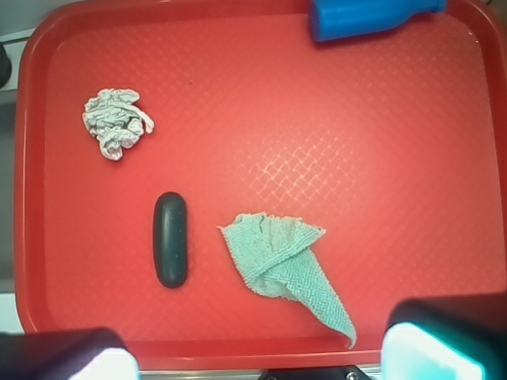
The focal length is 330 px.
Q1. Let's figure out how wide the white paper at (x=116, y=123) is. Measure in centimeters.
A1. Best guess: 4.9 centimeters.

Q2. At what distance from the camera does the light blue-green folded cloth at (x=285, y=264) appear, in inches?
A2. That's 10.6 inches.

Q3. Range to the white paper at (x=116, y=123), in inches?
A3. Around 11.2 inches.

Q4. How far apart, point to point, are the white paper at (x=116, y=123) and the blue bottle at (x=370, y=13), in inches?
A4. roughly 9.5 inches

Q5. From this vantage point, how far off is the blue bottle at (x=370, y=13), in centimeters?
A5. The depth is 27.5 centimeters.

